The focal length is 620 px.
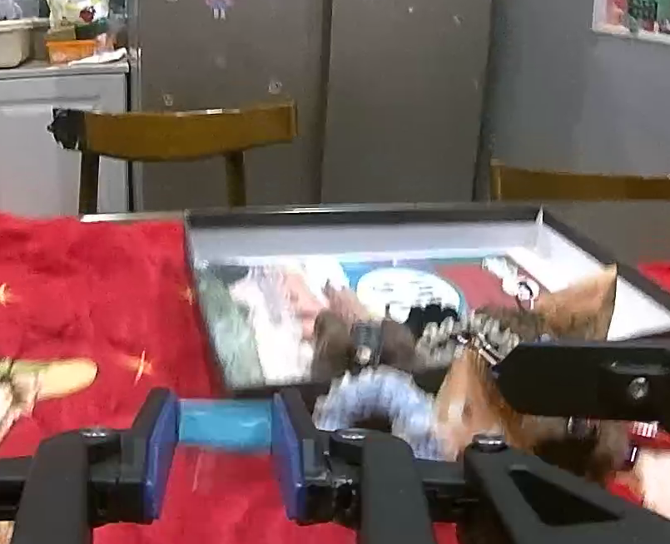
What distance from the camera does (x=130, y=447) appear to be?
10.3cm

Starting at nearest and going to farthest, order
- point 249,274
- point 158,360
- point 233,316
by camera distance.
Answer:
point 158,360 → point 233,316 → point 249,274

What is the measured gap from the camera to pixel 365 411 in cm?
25.4

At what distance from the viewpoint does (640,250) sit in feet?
2.086

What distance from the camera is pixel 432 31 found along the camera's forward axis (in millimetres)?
1498

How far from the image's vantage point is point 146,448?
0.104m

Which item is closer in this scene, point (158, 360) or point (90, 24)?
point (158, 360)

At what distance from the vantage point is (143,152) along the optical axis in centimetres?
109.5

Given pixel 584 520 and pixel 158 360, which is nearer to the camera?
pixel 584 520

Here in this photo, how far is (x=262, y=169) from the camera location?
148.1cm

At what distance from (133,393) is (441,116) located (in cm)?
142.9

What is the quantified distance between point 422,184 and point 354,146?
0.229 metres

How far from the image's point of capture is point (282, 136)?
112.7cm

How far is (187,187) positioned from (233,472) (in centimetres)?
123.9

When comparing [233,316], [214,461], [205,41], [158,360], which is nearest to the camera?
[214,461]

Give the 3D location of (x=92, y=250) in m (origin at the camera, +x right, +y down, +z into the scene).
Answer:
(-0.176, -0.016, 0.432)

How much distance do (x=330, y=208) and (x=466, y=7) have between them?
4.144 feet

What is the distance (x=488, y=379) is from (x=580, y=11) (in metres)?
1.369

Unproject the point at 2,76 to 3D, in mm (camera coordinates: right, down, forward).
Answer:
(-895, -546, 1477)

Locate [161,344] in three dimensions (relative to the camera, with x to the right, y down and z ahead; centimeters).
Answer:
(-10.1, 4.3, 35.6)

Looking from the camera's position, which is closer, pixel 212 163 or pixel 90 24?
pixel 212 163

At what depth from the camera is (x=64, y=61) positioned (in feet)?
5.379

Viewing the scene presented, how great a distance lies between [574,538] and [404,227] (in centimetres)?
43.4
